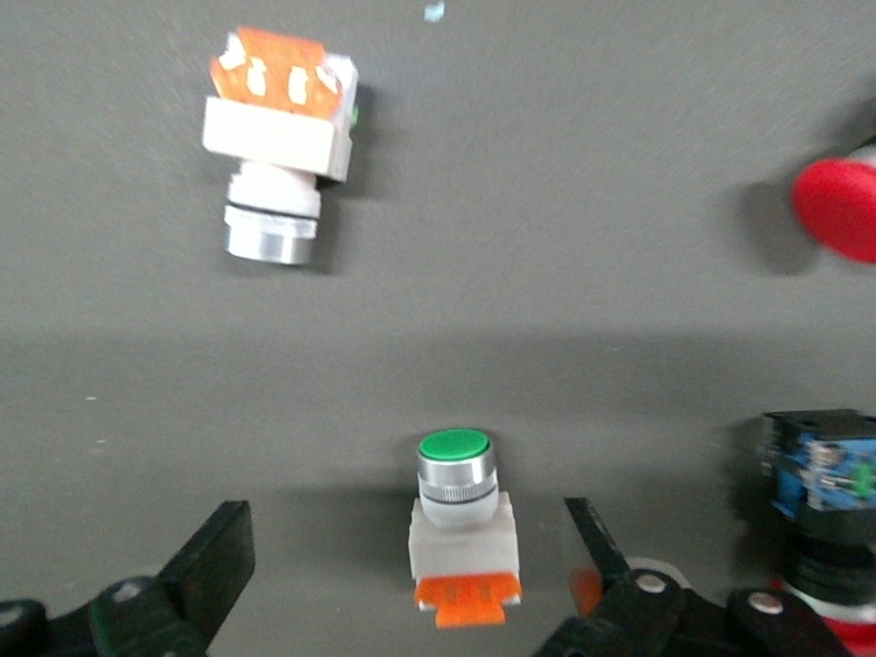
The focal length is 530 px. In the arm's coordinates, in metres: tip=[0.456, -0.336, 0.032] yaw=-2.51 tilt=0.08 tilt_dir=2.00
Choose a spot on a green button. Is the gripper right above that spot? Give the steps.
Green button: pixel (461, 526)
Where the gripper would land: (416, 480)
Error right in the image ≈ 0.016 m
Error up in the image ≈ -0.005 m
Image right, in the arm's axes = (cos(yaw), sin(yaw)) = (cos(-2.51), sin(-2.51)) = (-0.807, -0.590)
Image up, in the arm's axes = (-sin(yaw), cos(yaw)) = (0.590, -0.807)
Move = error right × image right + error up × image up = 0.016 × (-0.807, -0.590) + (-0.005) × (0.590, -0.807) = (-0.016, -0.005) m
Target = tip + move = (0.456, -0.336) + (-0.016, -0.005) = (0.440, -0.341) m
Distance to move = √((-0.016)² + (-0.005)²) = 0.017 m
Lined up (within 0.02 m)? 0.017 < 0.02, so yes
